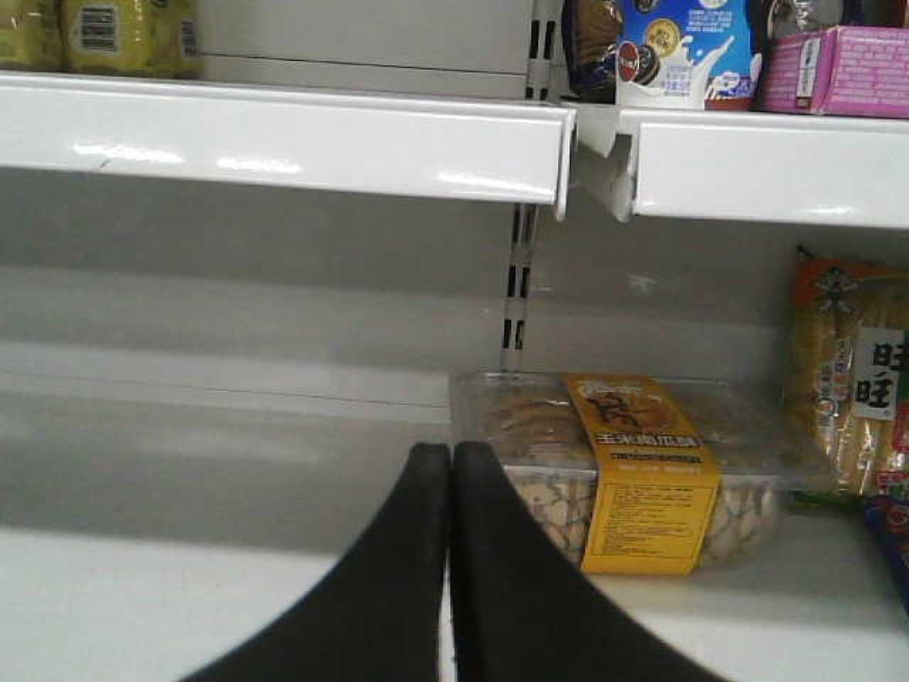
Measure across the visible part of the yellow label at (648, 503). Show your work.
Physical size ≈ 14.5 cm
Edges: (636, 377), (655, 573)
Size in pixels = √((655 − 636)² + (573 − 377)²) = 197 px
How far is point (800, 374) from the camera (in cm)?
56.0
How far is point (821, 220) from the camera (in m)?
0.211
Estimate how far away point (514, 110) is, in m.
0.233
